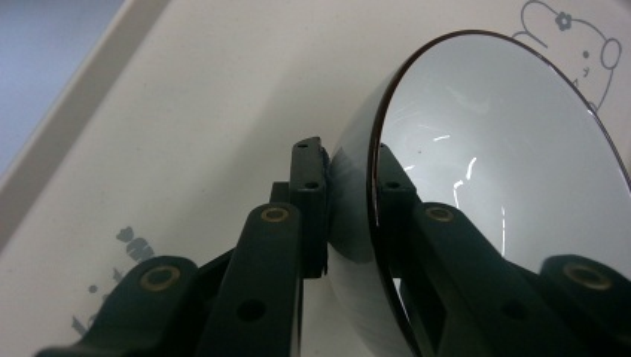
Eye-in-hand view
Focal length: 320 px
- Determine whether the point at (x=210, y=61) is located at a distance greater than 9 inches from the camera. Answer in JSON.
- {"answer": false}
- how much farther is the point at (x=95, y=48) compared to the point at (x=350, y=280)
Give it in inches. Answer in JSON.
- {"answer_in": 1}
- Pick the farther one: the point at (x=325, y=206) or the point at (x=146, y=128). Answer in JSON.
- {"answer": "point at (x=146, y=128)"}
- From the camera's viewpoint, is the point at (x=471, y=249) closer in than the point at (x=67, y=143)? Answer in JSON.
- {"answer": true}
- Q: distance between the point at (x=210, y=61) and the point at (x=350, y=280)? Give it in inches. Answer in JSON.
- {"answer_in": 4}
